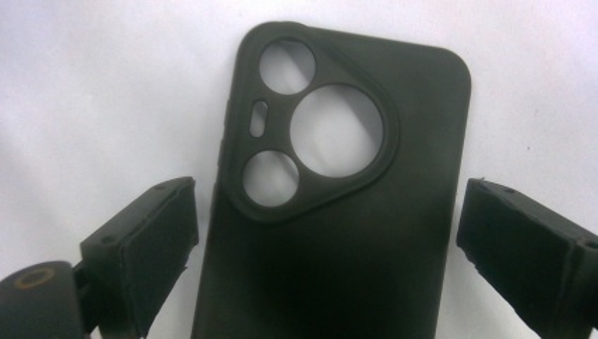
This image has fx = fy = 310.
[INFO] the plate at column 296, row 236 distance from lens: not in frame
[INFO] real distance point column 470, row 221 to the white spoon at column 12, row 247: not visible
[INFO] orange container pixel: not visible
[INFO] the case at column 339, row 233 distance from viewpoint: 100 mm
